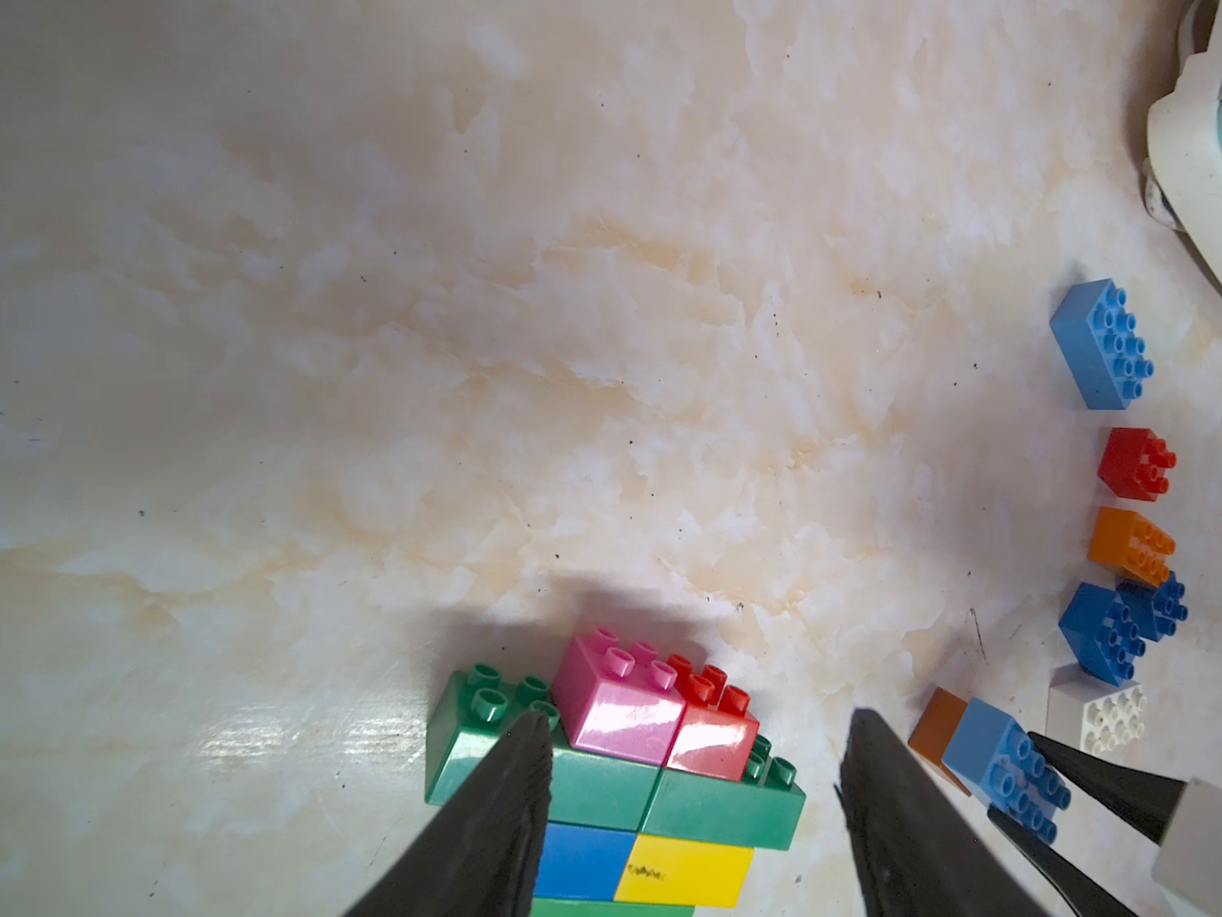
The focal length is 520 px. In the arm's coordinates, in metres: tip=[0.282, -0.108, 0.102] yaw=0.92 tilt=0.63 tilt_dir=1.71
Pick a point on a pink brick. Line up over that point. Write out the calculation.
Pink brick: at (626, 704)
Going straight down, the gripper lands at: (569, 600)
Error right in the image ≈ 0.009 m
Error up in the image ≈ -0.022 m
Image right, in the arm's axes = (cos(yaw), sin(yaw)) = (cos(0.92), sin(0.92)) = (0.606, 0.796)
Image up, in the arm's axes = (-sin(yaw), cos(yaw)) = (-0.796, 0.606)
Move = error right × image right + error up × image up = 0.009 × (0.606, 0.796) + (-0.022) × (-0.796, 0.606) = (0.023, -0.006) m
Goal = tip + move = (0.282, -0.108) + (0.023, -0.006) = (0.305, -0.114) m
Distance to move = √(0.023² + (-0.006)²) = 0.024 m
Lined up already (within 0.02 m)? 0.024 ≥ 0.02, so no
